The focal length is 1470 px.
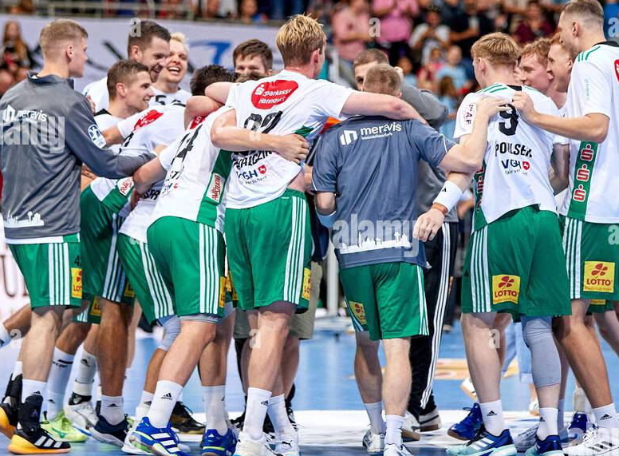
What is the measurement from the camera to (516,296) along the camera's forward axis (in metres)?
7.69

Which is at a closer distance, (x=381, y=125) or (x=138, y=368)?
(x=381, y=125)

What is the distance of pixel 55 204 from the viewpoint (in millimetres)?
8252

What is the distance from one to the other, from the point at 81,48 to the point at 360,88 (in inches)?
63.2

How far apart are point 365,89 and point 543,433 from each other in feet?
6.85

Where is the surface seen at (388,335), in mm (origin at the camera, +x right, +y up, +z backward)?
(409, -555, -7558)

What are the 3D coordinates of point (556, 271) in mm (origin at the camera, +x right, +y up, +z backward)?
(1300, -226, -7688)

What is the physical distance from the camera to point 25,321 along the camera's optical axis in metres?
9.16

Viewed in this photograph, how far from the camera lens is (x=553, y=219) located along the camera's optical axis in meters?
7.79

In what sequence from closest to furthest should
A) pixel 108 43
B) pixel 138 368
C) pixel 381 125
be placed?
pixel 381 125 < pixel 138 368 < pixel 108 43

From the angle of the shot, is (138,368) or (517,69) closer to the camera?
(517,69)

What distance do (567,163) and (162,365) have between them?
2481mm

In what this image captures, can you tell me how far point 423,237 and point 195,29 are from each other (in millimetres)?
12341

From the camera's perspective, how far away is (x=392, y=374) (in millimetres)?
7508

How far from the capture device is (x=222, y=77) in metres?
8.66

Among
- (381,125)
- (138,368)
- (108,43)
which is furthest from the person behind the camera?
(108,43)

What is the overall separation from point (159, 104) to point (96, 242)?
105 centimetres

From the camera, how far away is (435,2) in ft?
71.0

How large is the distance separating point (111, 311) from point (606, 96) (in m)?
3.12

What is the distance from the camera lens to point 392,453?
7457mm

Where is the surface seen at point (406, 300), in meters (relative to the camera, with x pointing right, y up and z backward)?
(0.50, -0.37, -7.54)

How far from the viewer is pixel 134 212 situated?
27.8 ft

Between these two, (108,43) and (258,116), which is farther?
(108,43)
